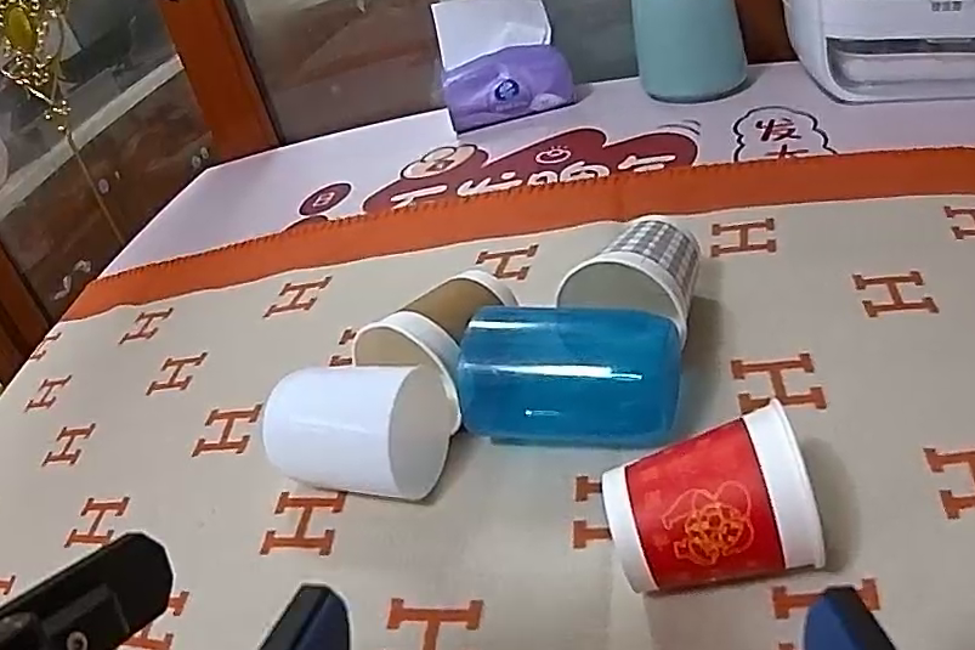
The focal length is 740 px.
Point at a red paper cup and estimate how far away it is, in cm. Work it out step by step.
Location: (716, 504)
Edges: (613, 542), (811, 482)
Apparent size = √((811 - 613)² + (542 - 482)²) = 207 px
Actual size ≈ 7.8 cm
Depth = focal length · actual size / apparent size = 740 · 7.8 / 207 = 27.9 cm
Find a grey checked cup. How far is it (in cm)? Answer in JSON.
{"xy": [635, 270], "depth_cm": 36.9}
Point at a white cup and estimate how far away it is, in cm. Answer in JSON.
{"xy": [356, 431], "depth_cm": 34.8}
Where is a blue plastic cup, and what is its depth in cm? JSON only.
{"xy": [571, 373], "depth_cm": 35.3}
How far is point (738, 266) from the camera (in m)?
0.469
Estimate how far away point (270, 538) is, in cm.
37.5
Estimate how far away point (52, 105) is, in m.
0.867
